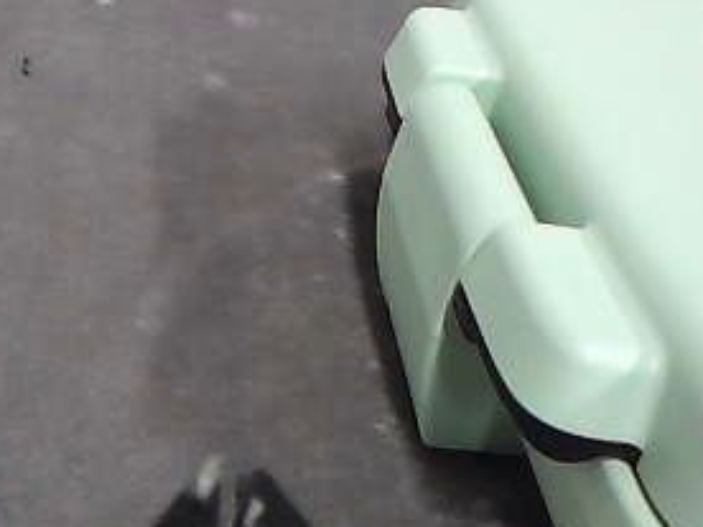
| estimated depth of point 67,525 | 26.5 cm |
| real distance point 67,525 to point 561,146 | 15.3 cm |
| point 546,467 to point 263,225 dist | 15.1 cm |
| depth difference (point 245,95 farther than point 561,146) | 16.8 cm |
